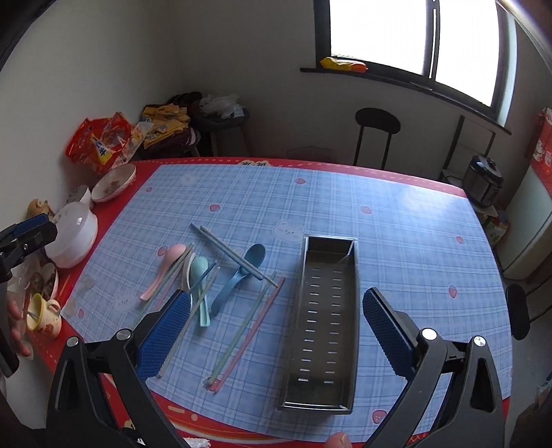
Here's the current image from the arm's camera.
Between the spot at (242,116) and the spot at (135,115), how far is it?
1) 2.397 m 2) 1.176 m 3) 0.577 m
3
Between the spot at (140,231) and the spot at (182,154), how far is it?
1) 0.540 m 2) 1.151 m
1
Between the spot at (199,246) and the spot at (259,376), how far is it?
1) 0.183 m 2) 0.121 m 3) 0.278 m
3
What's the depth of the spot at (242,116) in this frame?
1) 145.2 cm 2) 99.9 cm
2
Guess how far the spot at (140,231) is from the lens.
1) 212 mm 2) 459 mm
2
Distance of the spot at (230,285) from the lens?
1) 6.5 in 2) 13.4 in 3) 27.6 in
2
